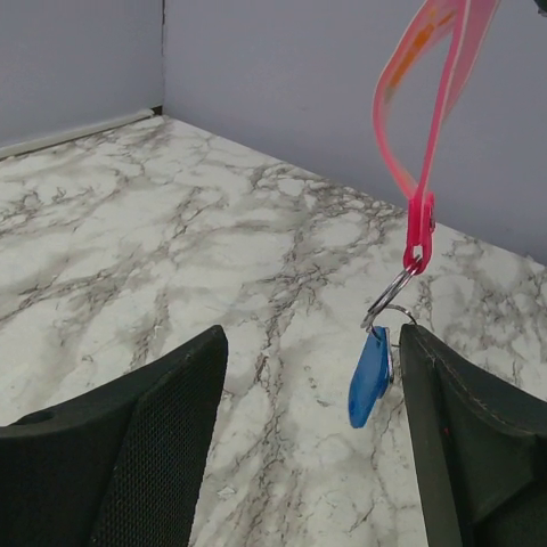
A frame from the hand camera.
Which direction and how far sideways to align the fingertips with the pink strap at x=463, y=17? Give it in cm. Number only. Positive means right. +3.7
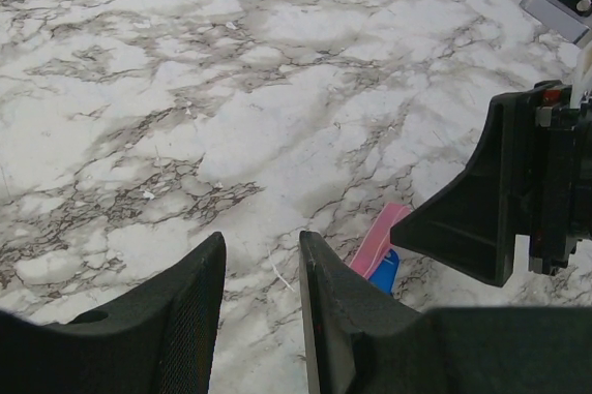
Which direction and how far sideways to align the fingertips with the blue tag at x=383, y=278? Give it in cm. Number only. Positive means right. +8.9
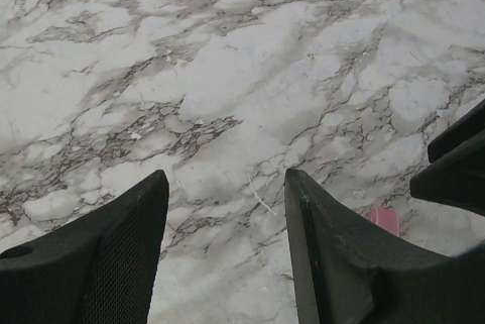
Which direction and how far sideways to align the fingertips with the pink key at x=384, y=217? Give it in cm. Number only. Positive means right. +11.8
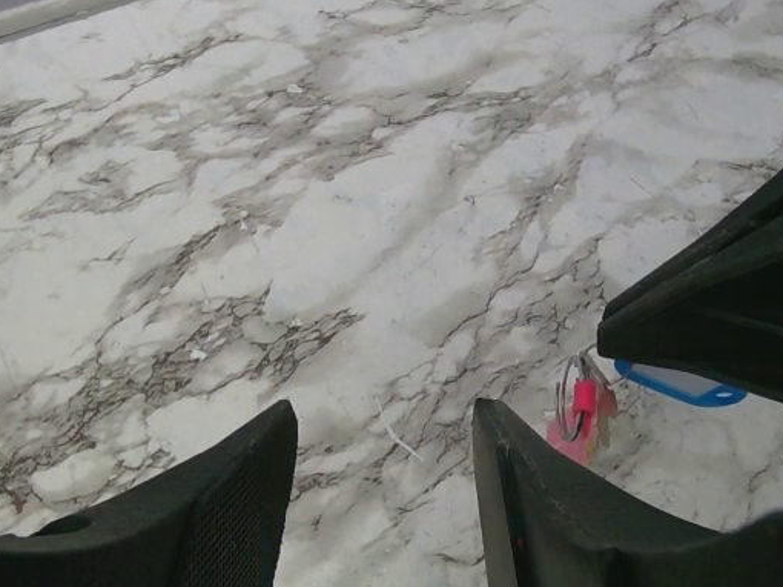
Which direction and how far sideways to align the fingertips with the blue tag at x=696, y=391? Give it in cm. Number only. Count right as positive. +10.1
